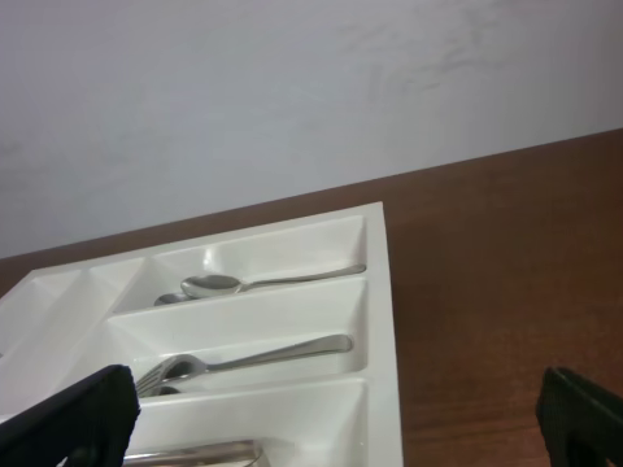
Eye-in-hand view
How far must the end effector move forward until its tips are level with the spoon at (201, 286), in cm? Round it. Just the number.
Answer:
32
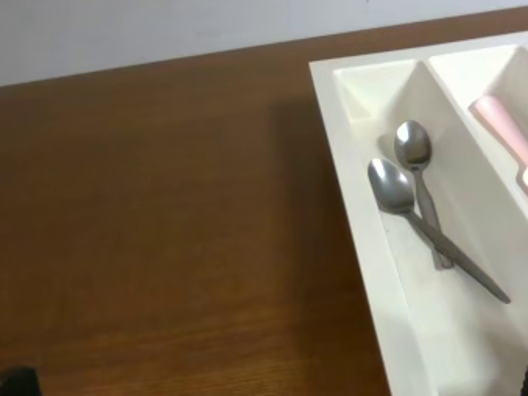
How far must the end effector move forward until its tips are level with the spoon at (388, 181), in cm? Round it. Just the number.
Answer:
24
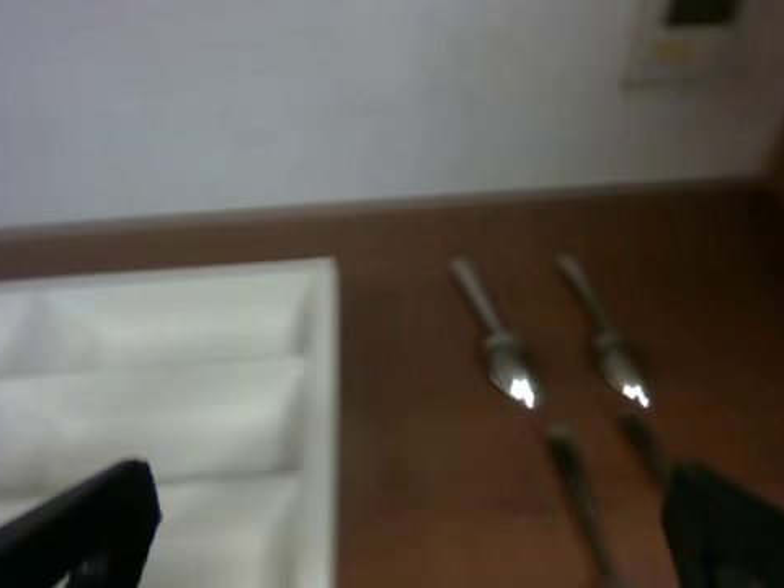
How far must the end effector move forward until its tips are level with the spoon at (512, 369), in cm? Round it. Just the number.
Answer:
31
